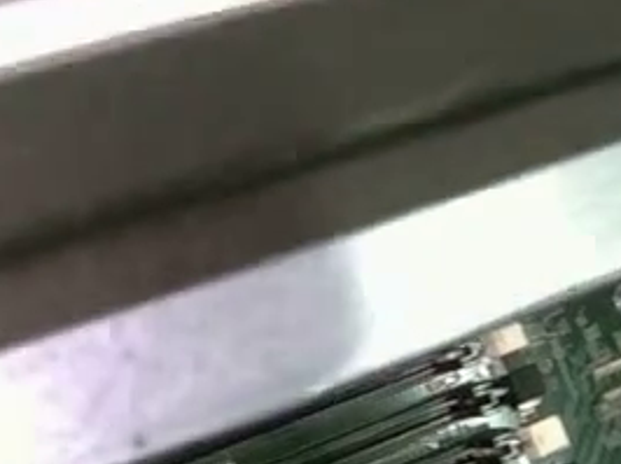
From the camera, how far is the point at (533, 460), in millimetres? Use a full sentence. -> Along the camera's viewing axis, the point at (533, 460) is 184 mm out.
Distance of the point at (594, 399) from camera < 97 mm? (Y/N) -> N
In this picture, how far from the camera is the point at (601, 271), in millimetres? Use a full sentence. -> The camera is separated from the point at (601, 271) by 47 mm.
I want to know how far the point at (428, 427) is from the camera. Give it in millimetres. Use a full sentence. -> Measured from the camera, the point at (428, 427) is 192 mm away.
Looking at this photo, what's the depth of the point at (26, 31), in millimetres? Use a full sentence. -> The point at (26, 31) has a depth from the camera of 218 mm.
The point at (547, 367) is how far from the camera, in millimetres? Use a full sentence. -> The point at (547, 367) appears at a camera distance of 203 mm.
